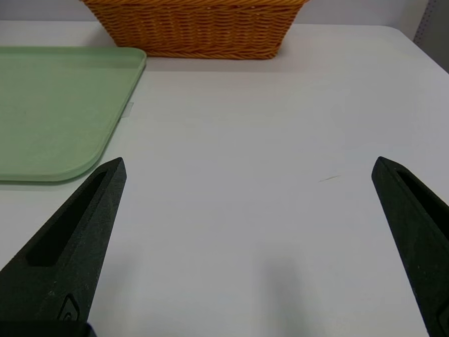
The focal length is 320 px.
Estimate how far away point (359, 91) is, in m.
0.388
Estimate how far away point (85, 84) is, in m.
0.387
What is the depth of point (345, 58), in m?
0.458
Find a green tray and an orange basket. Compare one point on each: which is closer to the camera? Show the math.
Green tray: pixel (10, 110), depth ≈ 34.1 cm
Orange basket: pixel (207, 29), depth ≈ 41.3 cm
Comparison: 34.1 < 41.3
Closer: green tray
